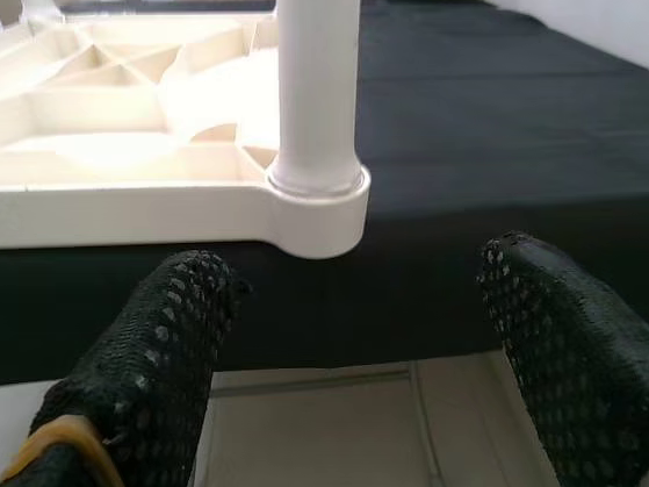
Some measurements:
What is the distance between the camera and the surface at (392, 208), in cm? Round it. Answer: 30 cm
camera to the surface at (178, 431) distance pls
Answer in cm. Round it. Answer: 7 cm
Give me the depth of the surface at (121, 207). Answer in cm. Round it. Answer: 25 cm
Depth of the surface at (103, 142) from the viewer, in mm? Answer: 368 mm
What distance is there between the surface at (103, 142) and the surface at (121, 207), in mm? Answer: 149 mm
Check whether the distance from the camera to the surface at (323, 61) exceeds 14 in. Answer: no
